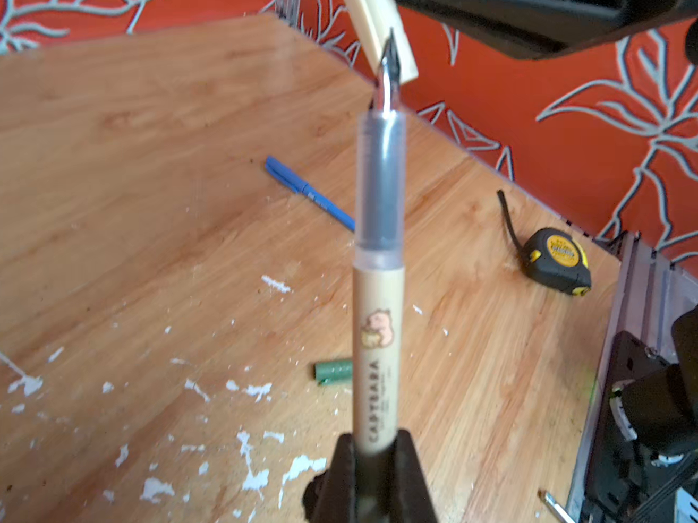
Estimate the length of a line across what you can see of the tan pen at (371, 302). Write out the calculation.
Real size ≈ 1.1 cm
Edge pixels: (354, 302), (403, 303)
Size in pixels = √((403 - 354)² + (303 - 302)²) = 49 px
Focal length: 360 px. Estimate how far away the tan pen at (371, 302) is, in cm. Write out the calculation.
Distance from the camera = focal length · real size / size in pixels = 360 · 1.1 / 49 = 8.1 cm
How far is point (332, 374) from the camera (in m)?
0.284
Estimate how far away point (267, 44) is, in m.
0.592
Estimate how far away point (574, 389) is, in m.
0.353
